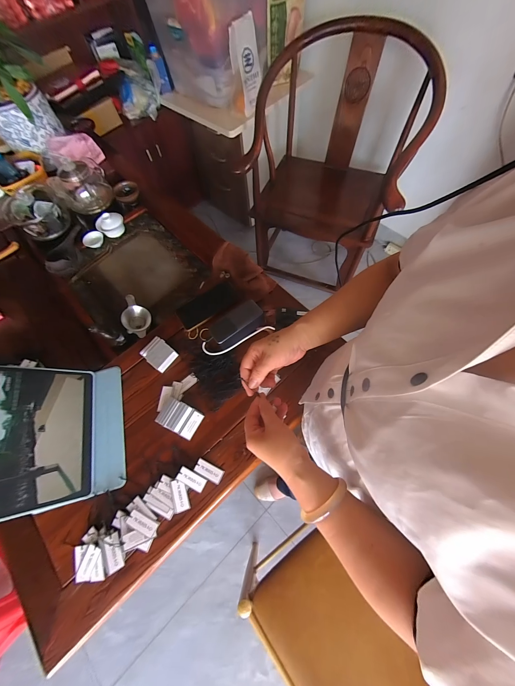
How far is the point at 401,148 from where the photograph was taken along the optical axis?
3.526 feet

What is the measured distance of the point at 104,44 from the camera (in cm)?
123.4

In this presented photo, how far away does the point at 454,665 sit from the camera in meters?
0.16

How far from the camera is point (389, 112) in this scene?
1.05 metres

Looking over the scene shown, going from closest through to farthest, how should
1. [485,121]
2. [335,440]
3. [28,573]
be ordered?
[335,440]
[28,573]
[485,121]

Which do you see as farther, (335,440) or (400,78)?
(400,78)

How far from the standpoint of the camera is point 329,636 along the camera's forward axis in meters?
0.61

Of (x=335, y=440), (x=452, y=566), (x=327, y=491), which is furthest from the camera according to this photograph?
(x=335, y=440)

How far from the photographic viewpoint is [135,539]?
1.529ft

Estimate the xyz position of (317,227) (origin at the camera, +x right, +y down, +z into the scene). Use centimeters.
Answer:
(28.2, -54.2, 116.2)

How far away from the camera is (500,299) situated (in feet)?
0.53

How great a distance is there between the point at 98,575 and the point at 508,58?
181.6cm

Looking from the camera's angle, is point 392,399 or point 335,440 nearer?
point 392,399

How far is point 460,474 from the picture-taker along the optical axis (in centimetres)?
15.1

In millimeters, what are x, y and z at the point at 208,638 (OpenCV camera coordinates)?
(-198, 1193, 1002)

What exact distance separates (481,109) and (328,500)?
59.33 inches

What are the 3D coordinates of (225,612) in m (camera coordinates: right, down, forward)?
(-0.129, 1.092, 1.003)

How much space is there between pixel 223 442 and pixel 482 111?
153.7 cm

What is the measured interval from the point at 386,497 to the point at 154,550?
18.97 inches

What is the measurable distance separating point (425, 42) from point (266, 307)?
43.94 inches

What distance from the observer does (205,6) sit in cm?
86.8

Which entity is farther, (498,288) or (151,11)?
(151,11)

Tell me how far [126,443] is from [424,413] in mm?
571
